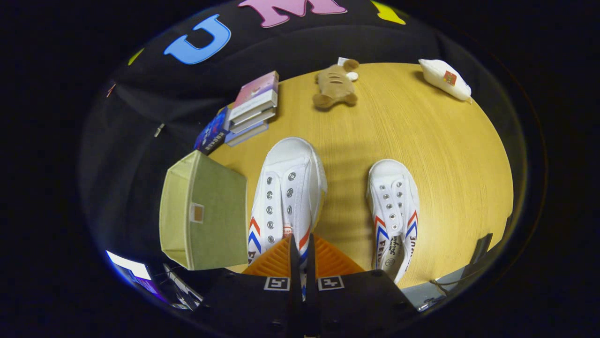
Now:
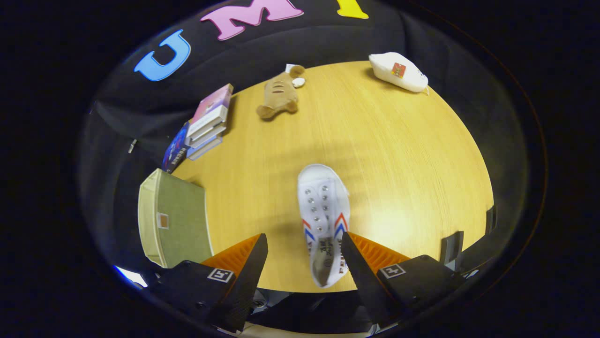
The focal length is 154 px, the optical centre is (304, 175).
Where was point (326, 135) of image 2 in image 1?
[391, 131]
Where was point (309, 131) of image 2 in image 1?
[372, 125]
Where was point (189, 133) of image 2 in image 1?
[231, 116]
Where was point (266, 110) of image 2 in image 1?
[325, 99]
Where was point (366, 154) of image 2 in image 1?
[429, 154]
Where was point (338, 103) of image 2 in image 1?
[397, 101]
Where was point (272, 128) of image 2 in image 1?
[329, 119]
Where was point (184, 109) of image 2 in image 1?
[220, 95]
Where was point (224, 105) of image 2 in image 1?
[274, 90]
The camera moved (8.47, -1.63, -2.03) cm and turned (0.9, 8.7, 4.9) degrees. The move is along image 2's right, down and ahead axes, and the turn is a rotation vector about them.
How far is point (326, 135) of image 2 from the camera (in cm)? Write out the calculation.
In image 1: (391, 131)
Lens distortion: too large to triangulate
Estimated depth ≈ 33.5 cm
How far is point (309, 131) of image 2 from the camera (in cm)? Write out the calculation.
In image 1: (372, 125)
Lens distortion: too large to triangulate
Estimated depth ≈ 35.5 cm
